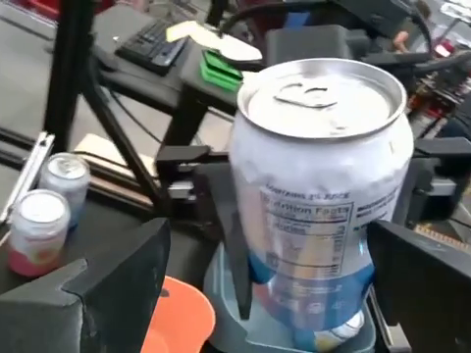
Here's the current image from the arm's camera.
### In the photo, is the silver-topped soda can @ [64, 177] further right or further left than the white can @ [324, 143]?
Left

### Quick check: if the gripper pushes 20 cm straight ahead, do the fingertips stop short of the silver-topped soda can @ [64, 177]? Write 1 for yes and 0 for no.
1

### relative to the camera, is the silver-topped soda can @ [64, 177] farther or closer than the white can @ [324, 143]?
Farther

